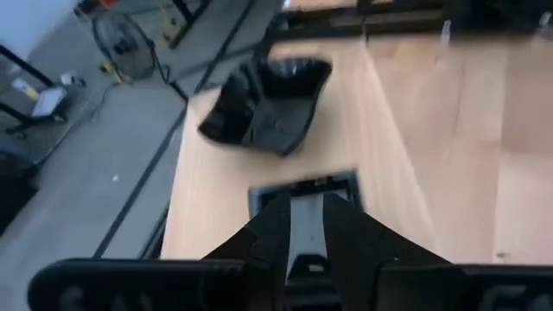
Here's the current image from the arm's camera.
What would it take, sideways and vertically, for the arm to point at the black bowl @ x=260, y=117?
Left: 27 mm, up: 4 mm.

